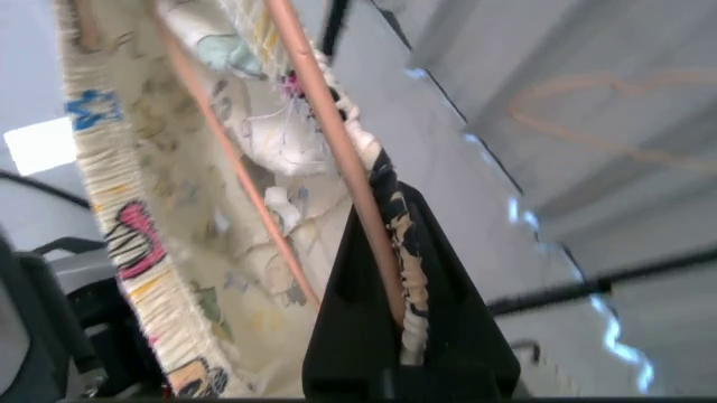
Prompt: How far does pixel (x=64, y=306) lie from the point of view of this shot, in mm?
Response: Approx. 376 mm.

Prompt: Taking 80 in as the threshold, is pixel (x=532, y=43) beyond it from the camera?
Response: No.

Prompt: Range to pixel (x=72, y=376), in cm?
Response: Approx. 32.6 cm.

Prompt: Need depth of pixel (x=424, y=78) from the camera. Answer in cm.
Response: Approx. 164.5 cm.

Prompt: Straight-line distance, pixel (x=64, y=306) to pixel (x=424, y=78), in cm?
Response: Approx. 156.4 cm.

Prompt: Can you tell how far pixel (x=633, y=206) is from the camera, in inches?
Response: Approx. 44.3 in.

